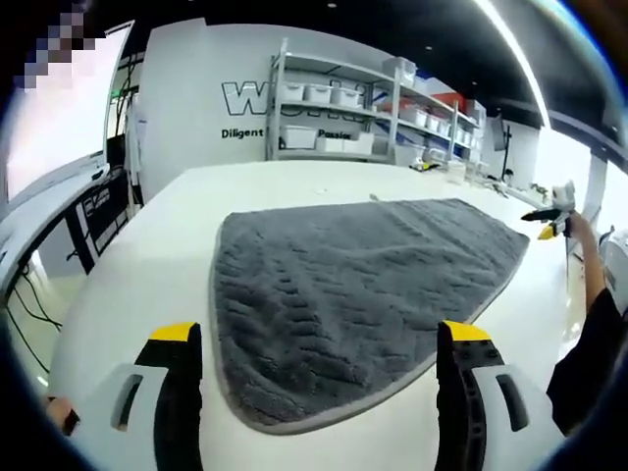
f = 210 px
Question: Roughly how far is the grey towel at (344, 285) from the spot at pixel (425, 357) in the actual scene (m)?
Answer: approx 0.11 meters

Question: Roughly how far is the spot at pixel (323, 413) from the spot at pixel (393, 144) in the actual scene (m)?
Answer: approx 2.83 meters

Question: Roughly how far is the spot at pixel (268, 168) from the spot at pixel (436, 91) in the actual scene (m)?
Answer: approx 4.52 meters

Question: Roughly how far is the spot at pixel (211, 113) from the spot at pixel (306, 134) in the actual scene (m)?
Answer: approx 1.24 meters

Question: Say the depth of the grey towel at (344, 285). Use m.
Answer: 0.21 meters from the camera.

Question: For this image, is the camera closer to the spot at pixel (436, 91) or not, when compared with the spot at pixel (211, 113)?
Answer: Nope

